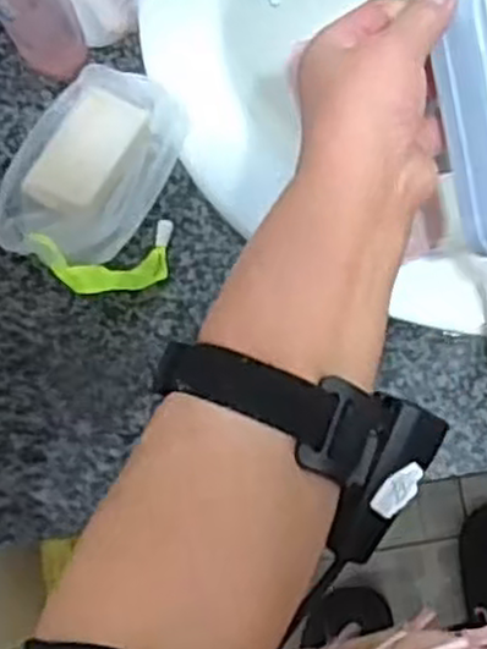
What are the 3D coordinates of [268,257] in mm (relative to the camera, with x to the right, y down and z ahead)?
(10, -25, 349)

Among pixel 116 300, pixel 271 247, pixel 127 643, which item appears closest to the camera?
pixel 127 643

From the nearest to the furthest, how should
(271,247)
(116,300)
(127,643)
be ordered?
(127,643) → (271,247) → (116,300)

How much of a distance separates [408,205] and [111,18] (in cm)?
31.4

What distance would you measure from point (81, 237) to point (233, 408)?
0.269 m

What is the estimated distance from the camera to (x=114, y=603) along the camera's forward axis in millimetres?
306

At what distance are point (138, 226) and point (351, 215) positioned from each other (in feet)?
0.838

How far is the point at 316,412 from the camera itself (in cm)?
33.7

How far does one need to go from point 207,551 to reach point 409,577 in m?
0.996

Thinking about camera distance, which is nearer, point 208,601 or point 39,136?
point 208,601

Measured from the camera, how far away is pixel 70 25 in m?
0.578

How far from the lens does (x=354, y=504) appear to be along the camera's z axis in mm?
368

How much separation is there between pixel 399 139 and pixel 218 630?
199 millimetres

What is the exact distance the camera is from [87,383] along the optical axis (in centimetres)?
57.1

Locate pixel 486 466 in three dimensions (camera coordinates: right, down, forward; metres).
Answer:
(0.145, 0.085, 0.543)

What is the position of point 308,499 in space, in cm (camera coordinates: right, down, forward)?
(2.4, 6.3, 33.3)

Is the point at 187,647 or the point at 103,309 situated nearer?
the point at 187,647

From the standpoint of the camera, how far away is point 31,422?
56.7 centimetres

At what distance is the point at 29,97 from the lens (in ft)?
2.015

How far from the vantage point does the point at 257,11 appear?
637 mm

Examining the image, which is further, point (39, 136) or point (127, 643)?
point (39, 136)

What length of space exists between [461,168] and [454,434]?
7.37 inches

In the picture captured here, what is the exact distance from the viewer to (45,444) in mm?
567
